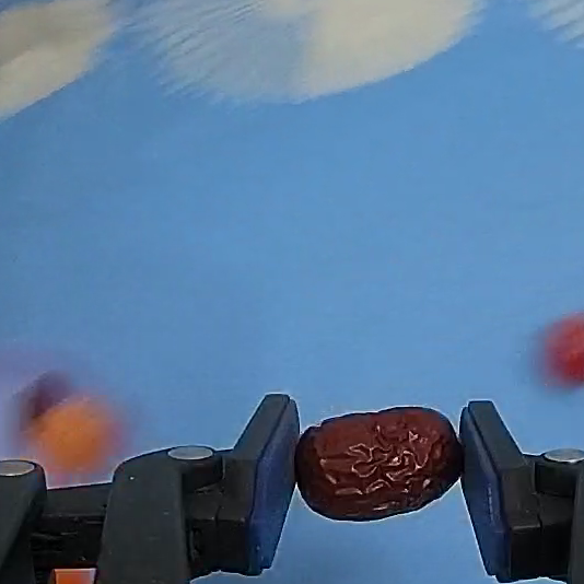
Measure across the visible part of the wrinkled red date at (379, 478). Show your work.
True size ≈ 1.8 cm
Edges: (371, 412), (385, 516)
Apparent size = √((385 - 371)² + (516 - 412)²) = 105 px
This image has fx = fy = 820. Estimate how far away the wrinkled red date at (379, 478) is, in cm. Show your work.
Distance from the camera = focal length × true size / apparent size = 820 × 1.8 / 105 = 14.1 cm
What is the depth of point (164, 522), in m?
0.08
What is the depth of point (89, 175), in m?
0.50
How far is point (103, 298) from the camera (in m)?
0.42
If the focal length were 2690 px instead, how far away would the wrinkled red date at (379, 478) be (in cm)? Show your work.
Distance from the camera = focal length × true size / apparent size = 2690 × 1.8 / 105 = 46.1 cm
